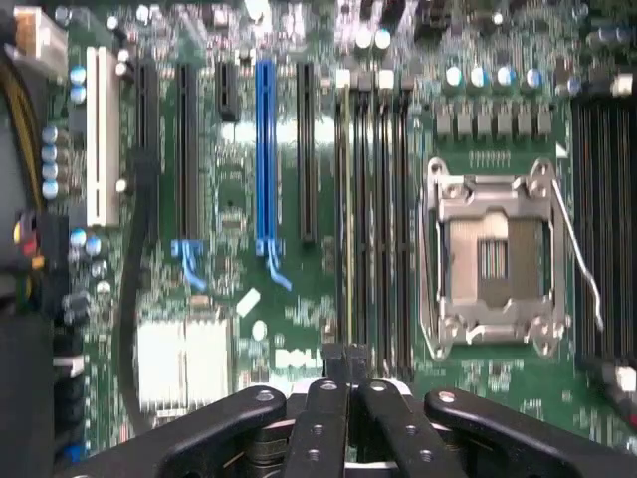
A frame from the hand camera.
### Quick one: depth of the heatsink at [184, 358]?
19.5 centimetres

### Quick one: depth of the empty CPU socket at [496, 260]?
20.1 centimetres

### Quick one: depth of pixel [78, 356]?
20.0 centimetres

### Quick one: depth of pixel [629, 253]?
20.1 centimetres

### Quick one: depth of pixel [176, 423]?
8.8 centimetres

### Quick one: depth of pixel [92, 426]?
20.1 centimetres

